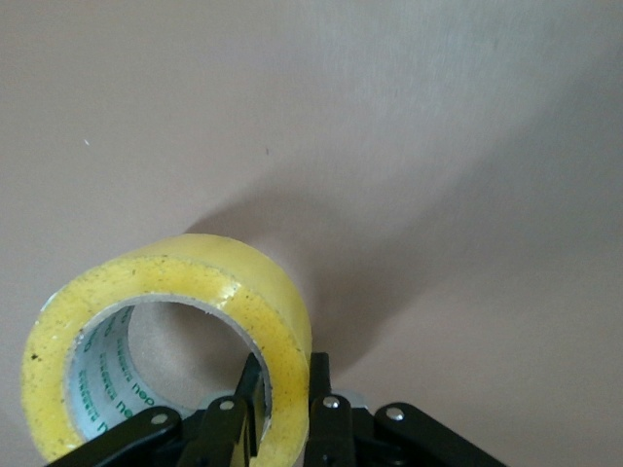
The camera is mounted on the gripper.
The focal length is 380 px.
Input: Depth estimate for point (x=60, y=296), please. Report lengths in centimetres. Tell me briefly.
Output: From the lens, point (x=60, y=296) is about 14.1 centimeters away.
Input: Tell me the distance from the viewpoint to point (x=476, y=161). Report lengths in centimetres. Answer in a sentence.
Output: From where the picture was taken, point (x=476, y=161) is about 19.1 centimeters away.
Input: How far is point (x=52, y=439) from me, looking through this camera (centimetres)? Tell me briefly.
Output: Point (x=52, y=439) has a depth from the camera of 14.9 centimeters.
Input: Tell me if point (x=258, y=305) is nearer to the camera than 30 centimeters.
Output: yes
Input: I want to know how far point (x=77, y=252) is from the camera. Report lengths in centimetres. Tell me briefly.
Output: Point (x=77, y=252) is at a depth of 22.1 centimeters.
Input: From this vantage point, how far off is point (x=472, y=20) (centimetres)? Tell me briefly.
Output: The image puts point (x=472, y=20) at a depth of 18.3 centimeters.
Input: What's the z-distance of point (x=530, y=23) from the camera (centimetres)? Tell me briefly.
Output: The range from the camera to point (x=530, y=23) is 18.0 centimeters.
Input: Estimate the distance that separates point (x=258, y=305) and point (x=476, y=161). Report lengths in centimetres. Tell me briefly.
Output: The distance separating point (x=258, y=305) and point (x=476, y=161) is roughly 13.1 centimeters.
